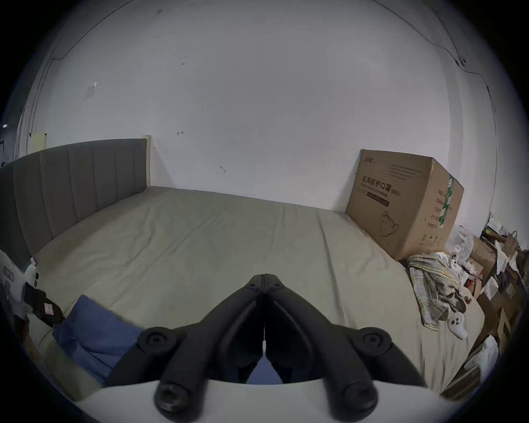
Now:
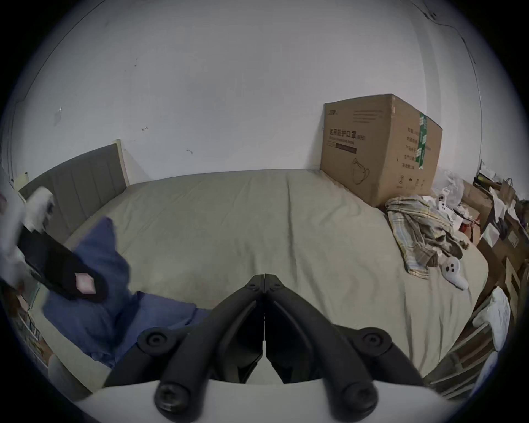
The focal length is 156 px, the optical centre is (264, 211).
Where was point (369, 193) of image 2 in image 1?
[394, 247]
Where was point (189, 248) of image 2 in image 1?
[233, 287]
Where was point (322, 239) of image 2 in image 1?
[360, 291]
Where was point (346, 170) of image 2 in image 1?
[374, 219]
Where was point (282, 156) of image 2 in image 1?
[313, 194]
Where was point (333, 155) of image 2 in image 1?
[362, 202]
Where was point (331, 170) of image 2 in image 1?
[358, 216]
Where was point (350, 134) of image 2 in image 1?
[384, 186]
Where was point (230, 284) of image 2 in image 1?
hidden
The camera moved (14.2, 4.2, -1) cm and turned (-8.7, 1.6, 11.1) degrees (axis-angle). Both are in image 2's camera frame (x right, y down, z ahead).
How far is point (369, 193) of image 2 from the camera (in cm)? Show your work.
In image 1: (394, 247)
Lens distortion: too large to triangulate
Depth by eye ≈ 60.2 cm
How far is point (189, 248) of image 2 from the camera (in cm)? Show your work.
In image 1: (233, 287)
Lens distortion: too large to triangulate
Depth by eye ≈ 36.9 cm
